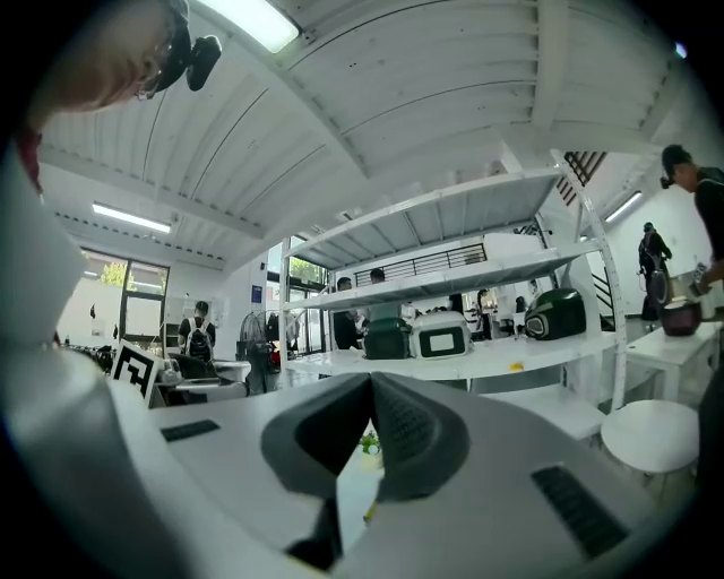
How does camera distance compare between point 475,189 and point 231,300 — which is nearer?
point 475,189

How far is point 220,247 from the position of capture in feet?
9.470

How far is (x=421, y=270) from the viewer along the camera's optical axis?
659.0 centimetres

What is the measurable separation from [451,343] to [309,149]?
6.657 feet

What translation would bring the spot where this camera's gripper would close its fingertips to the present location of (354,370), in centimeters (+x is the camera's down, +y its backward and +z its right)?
(37.6, -71.3, -5.4)

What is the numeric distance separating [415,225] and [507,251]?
462.3 cm

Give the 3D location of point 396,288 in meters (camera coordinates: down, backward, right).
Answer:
(0.010, -0.805, 0.143)

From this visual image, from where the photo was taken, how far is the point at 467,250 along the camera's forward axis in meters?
6.027

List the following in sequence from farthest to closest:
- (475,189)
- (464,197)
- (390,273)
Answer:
(390,273)
(464,197)
(475,189)

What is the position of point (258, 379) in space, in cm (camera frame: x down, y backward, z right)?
(96.5, -147.0, -112.4)

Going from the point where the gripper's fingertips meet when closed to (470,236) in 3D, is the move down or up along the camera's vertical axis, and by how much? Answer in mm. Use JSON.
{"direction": "up", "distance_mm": 455}

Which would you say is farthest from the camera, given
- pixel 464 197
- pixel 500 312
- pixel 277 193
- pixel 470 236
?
pixel 500 312

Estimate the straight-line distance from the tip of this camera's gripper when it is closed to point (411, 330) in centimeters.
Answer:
96.7

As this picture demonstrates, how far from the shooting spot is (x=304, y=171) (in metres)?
1.642

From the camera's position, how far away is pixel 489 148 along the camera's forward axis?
115.9cm

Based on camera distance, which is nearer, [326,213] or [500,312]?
[326,213]

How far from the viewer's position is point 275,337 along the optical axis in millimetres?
4190

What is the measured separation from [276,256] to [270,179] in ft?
12.084

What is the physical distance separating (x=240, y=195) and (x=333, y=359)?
2278 mm

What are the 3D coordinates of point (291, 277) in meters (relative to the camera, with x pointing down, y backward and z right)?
(-0.286, -5.073, -2.358)

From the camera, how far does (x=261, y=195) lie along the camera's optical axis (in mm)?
1845

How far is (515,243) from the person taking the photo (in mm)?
3485

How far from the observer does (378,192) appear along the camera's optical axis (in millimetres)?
1749

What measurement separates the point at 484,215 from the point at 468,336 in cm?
80.2

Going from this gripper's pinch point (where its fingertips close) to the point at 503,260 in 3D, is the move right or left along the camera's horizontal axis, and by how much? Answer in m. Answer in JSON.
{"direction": "right", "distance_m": 0.584}

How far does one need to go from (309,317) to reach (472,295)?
5.448 meters

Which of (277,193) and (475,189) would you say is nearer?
(475,189)
